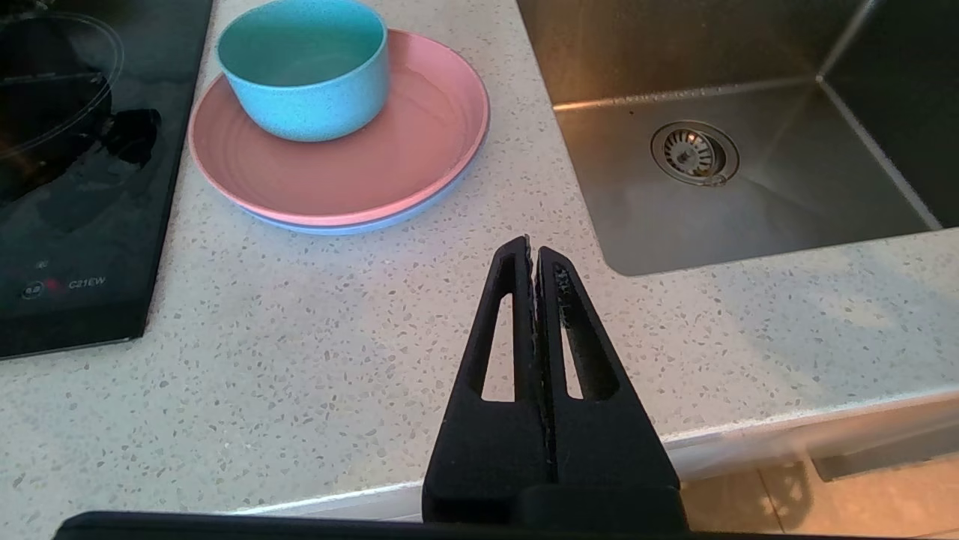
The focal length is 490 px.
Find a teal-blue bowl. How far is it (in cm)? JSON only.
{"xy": [301, 49], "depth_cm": 36.5}
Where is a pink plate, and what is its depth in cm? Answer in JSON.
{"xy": [348, 181], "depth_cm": 34.7}
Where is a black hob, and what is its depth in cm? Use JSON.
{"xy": [98, 57], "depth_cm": 41.8}
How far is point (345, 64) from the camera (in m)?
0.37
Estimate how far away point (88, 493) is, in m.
0.25
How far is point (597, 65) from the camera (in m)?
0.63
